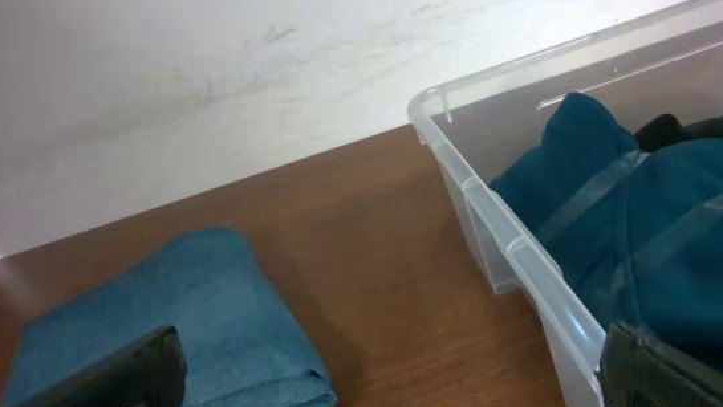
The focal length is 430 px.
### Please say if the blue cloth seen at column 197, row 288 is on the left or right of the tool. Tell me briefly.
Pretty sure it's left.

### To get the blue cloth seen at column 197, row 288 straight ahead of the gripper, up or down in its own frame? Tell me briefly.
Move the gripper down.

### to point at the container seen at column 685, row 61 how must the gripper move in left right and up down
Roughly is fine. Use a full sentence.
22 centimeters to the right and 2 centimeters up should do it.

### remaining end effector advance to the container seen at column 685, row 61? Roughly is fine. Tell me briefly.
That'd be 27 centimeters.

